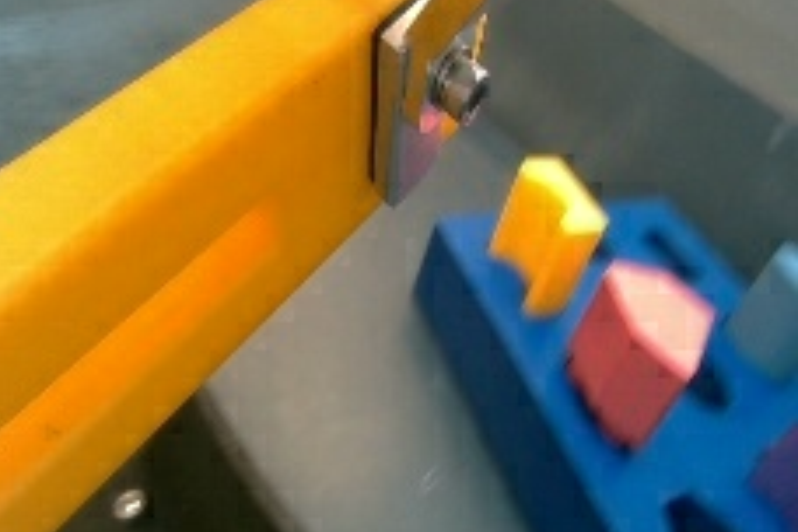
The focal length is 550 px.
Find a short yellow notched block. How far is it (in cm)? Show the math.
Position in the image: (551, 225)
Edges: (503, 214), (587, 258)
Apparent size = √((587 − 503)² + (258 − 214)²) = 95 px
Actual size ≈ 5.3 cm
Depth = focal length × actual size / apparent size = 550 × 5.3 / 95 = 30.7 cm
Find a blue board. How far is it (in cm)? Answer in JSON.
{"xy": [600, 512], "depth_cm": 25.0}
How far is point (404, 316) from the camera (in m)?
0.37
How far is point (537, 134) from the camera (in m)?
0.54
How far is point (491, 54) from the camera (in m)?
0.56
